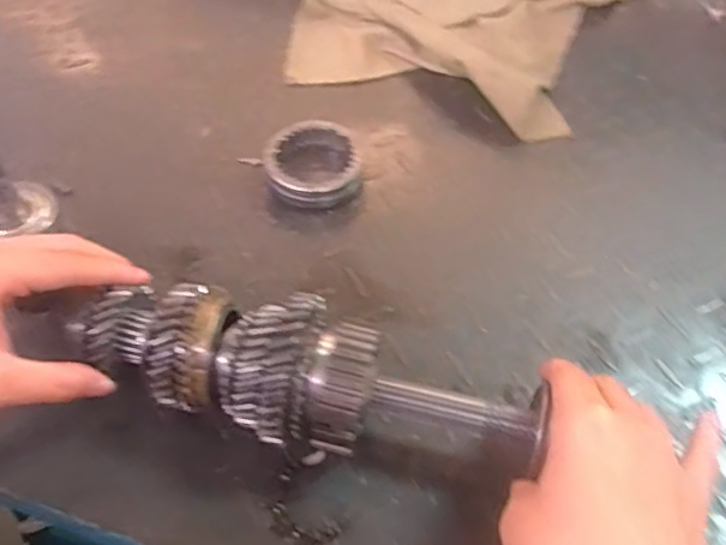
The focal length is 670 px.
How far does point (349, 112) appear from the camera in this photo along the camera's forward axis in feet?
1.748

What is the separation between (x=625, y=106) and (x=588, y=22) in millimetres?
114

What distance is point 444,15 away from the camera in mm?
609

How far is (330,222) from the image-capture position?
47.0 cm

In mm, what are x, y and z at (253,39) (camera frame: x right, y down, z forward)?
(-96, -205, 590)

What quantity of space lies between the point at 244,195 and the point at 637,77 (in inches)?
13.62

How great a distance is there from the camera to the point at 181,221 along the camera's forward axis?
18.26 inches

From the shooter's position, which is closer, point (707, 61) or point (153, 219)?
point (153, 219)

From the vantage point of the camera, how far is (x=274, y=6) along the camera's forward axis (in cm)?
62.0

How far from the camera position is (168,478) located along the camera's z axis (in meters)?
0.360

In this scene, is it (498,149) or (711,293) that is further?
(498,149)

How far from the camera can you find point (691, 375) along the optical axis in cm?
40.0

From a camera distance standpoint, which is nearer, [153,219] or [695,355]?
[695,355]

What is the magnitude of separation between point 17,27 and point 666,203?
1.878 feet

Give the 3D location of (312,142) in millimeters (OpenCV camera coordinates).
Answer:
(-38, -98, 505)

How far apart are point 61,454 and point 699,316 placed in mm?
388

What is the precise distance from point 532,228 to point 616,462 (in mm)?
241

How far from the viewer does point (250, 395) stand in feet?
1.078

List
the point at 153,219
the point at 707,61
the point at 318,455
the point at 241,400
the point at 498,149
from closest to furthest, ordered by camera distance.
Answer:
1. the point at 241,400
2. the point at 318,455
3. the point at 153,219
4. the point at 498,149
5. the point at 707,61

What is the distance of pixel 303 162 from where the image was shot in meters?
0.507

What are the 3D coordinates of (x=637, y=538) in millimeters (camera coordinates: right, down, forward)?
(100, 96, 243)

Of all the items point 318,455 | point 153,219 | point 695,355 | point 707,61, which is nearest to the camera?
point 318,455

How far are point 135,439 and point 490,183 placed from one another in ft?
0.987
